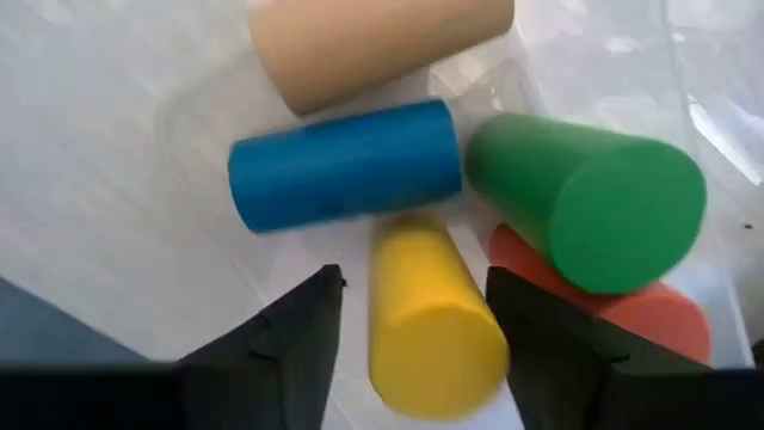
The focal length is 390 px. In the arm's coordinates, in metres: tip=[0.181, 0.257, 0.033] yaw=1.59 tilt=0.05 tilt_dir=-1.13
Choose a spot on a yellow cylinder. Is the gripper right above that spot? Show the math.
Yellow cylinder: at (432, 313)
Going straight down, the gripper lands at: (418, 279)
Gap right in the picture ≈ 0.001 m
Gap up in the picture ≈ 0.013 m (measured in the arm's xy plane; from this camera angle, the point appears below the landing spot)
Picture right, in the arm's axes = (cos(yaw), sin(yaw)) = (cos(1.59), sin(1.59)) = (-0.019, 1.000)
Picture up, in the arm's axes = (-sin(yaw), cos(yaw)) = (-1.000, -0.019)
Move = gap right * picture right + gap up * picture up = 0.001 * (-0.019, 1.000) + 0.013 * (-1.000, -0.019) = (-0.013, 0.001) m
New position = tip + move = (0.181, 0.257) + (-0.013, 0.001) = (0.168, 0.258) m
Length of the move = sqrt((-0.013)^2 + 0.001^2) = 0.013 m
Lined up (within 0.02 m)? 0.013 < 0.02, so yes
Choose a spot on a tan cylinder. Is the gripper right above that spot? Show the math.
Tan cylinder: at (376, 43)
Going straight down, the gripper lands at: (418, 279)
Gap right in the picture ≈ -0.012 m
Gap up in the picture ≈ 0.061 m
Picture right, in the arm's axes = (cos(yaw), sin(yaw)) = (cos(1.59), sin(1.59)) = (-0.019, 1.000)
Picture up, in the arm's axes = (-sin(yaw), cos(yaw)) = (-1.000, -0.019)
Move = gap right * picture right + gap up * picture up = -0.012 * (-0.019, 1.000) + 0.061 * (-1.000, -0.019) = (-0.061, -0.013) m
New position = tip + move = (0.181, 0.257) + (-0.061, -0.013) = (0.120, 0.244) m
Length of the move = sqrt((-0.061)^2 + (-0.013)^2) = 0.062 m
Lined up (within 0.02 m)? 0.062 >= 0.02, so no
